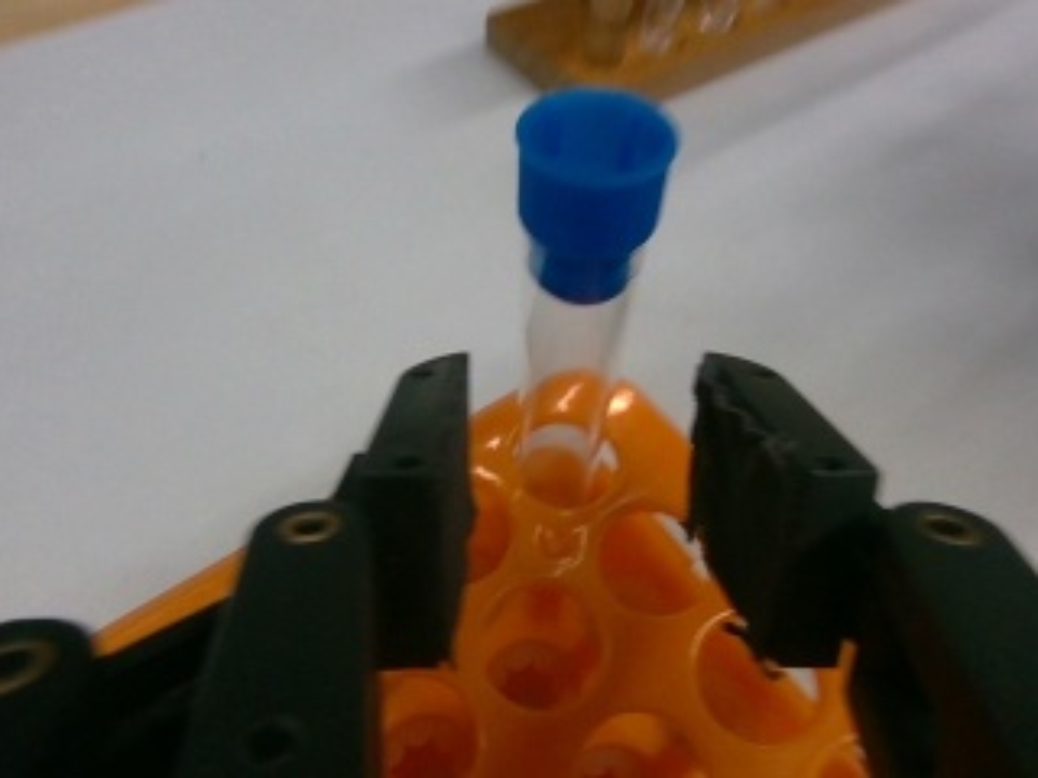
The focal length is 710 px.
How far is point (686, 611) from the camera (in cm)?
10.8
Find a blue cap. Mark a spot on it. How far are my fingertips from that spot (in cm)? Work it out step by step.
Where the fingertips would meet: at (578, 437), depth: about 11.4 cm
Blue cap: at (598, 137), depth: about 7.1 cm
Ahead = object depth - fingertip depth = 7.1 - 11.4 = -4.3 cm
Right of the fingertips: about -0.2 cm
Down from the fingertips: about -3.3 cm
Distance = sqrt(ahead^2 + right^2 + down^2) = sqrt((-4.3)^2 + (-0.2)^2 + (-3.3)^2) = 5.4 cm
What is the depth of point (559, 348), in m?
0.090
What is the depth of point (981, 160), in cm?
25.4
